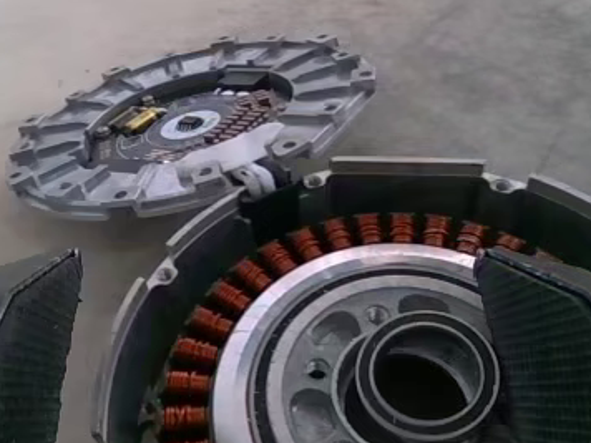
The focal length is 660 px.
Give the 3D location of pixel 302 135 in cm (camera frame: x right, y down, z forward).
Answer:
(0.1, -1.8, 13.9)

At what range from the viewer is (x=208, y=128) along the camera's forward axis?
159 mm

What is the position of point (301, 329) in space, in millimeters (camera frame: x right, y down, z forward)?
(1, 19, 114)

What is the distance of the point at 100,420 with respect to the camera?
101 mm

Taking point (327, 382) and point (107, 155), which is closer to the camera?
point (327, 382)

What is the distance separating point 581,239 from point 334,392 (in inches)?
1.99

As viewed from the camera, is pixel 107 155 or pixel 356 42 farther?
pixel 356 42

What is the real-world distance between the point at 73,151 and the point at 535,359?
4.41 inches

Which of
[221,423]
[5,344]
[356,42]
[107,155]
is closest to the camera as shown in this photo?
[5,344]

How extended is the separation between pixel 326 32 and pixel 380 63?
2.3 cm

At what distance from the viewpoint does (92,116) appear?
0.558 feet

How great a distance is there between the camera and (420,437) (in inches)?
4.08

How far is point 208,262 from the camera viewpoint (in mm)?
126

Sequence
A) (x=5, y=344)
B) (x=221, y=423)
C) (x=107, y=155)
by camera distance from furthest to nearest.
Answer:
1. (x=107, y=155)
2. (x=221, y=423)
3. (x=5, y=344)

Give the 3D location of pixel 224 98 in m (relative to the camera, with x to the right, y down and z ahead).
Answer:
(-0.019, -0.032, 0.170)

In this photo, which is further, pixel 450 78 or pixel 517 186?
pixel 450 78

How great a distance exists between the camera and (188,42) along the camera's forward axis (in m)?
0.20

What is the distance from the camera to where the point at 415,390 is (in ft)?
0.37

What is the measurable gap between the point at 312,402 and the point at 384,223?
0.130 feet

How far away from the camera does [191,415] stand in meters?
0.11

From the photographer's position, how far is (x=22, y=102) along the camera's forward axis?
188 mm

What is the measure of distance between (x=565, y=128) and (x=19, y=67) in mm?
158
